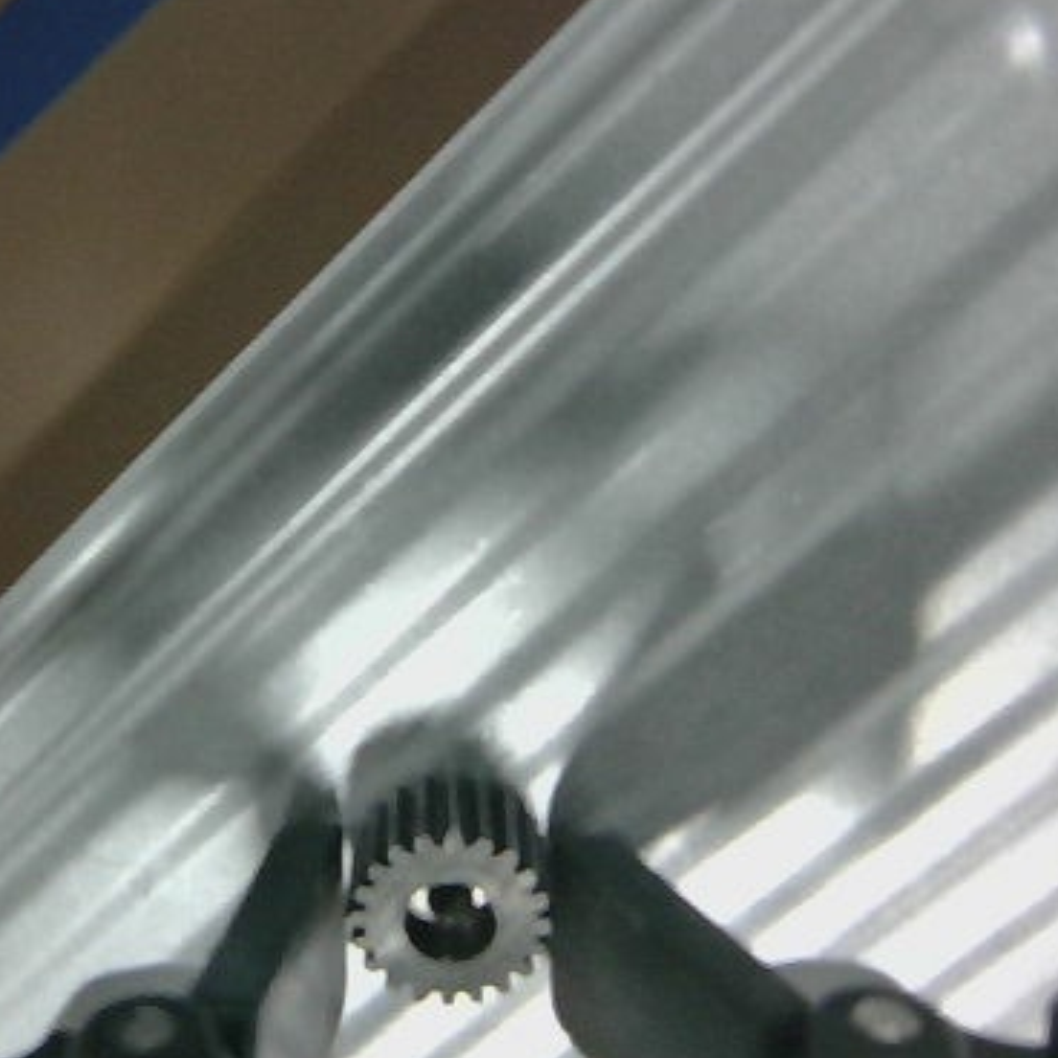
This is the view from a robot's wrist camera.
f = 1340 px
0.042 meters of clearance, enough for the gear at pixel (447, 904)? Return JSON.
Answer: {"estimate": true}
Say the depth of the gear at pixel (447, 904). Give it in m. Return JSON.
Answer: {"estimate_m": 0.145}
